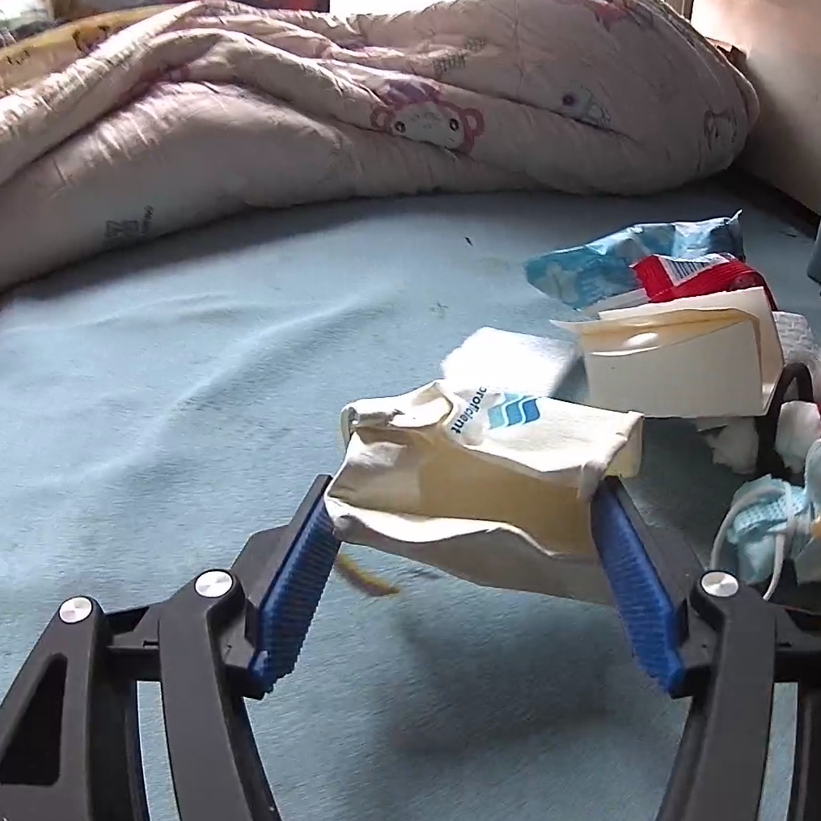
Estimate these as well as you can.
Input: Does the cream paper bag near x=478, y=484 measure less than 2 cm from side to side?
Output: No
